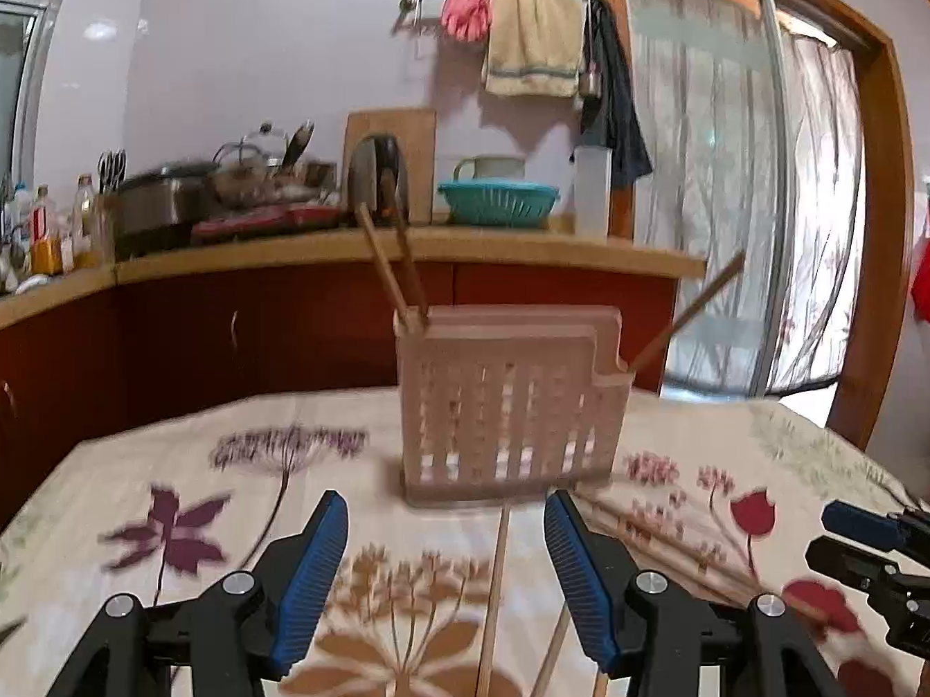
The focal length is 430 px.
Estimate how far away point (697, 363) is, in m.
1.38
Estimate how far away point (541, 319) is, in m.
0.33
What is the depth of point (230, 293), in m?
0.67
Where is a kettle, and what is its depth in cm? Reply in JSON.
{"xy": [376, 155], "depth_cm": 81.1}
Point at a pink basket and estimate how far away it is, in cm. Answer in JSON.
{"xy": [514, 399], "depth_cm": 29.1}
